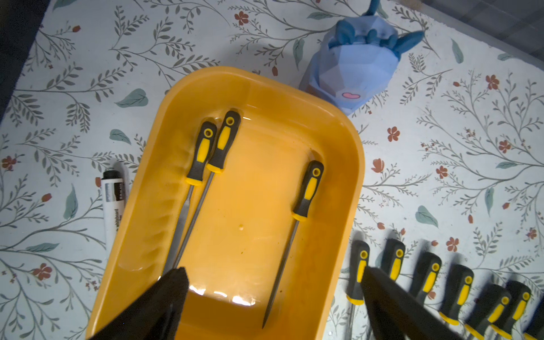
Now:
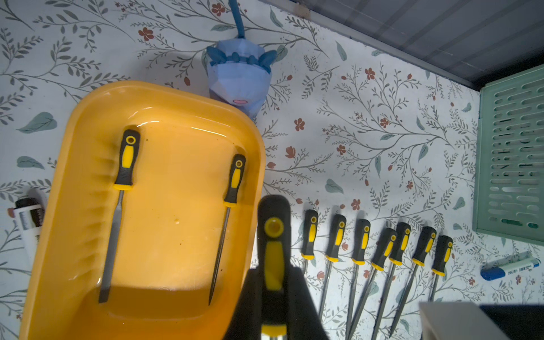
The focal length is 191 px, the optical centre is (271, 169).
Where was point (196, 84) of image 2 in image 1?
[283, 75]
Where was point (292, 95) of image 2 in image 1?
[389, 99]
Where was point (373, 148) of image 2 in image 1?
[485, 177]
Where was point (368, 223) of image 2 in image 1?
[471, 272]
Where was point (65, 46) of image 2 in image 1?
[167, 26]
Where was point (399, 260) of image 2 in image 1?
[508, 332]
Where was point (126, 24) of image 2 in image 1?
[224, 7]
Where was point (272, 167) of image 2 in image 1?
hidden
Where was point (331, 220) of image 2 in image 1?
[417, 257]
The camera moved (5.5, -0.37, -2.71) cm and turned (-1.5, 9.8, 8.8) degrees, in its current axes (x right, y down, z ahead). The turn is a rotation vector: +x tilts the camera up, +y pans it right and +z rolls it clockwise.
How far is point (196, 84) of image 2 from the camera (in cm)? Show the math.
Same point in image 1: (283, 75)
Lens distortion: small, but non-square pixels can throw off triangulation
Depth ≈ 23.6 cm
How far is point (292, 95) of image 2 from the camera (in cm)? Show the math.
Same point in image 1: (389, 99)
Lens distortion: small
Corrected for the turn = (389, 99) rotated by (1.5, -9.8, -8.8) degrees = (338, 85)
Shift in x = 338 - 292 = 46 px
Pixels from centre = 338 - 271 = 67 px
Depth = (focal length · move right - pixels from centre · move ahead) / shift = (191 · 5.5 - 67 · (-2.71)) / 46 = (1050.5 - (-181.57)) / 46 = 1232.07 / 46 = 26.8 cm
